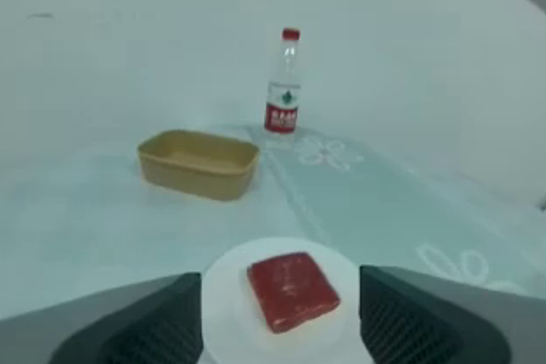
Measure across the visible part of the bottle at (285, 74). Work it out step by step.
Real span ≈ 19.9 cm
Edges: (279, 131), (291, 29)
Apparent span = √((291 - 279)² + (131 - 29)²) = 103 px
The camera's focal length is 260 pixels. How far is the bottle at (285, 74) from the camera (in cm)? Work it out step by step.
Depth = focal length × real span / apparent span = 260 × 19.9 / 103 = 50.2 cm
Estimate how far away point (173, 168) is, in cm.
34.5
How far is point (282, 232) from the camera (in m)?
0.31
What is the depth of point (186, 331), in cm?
7.5
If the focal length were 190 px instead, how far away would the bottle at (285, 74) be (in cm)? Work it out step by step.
Depth = focal length × real span / apparent span = 190 × 19.9 / 103 = 36.7 cm
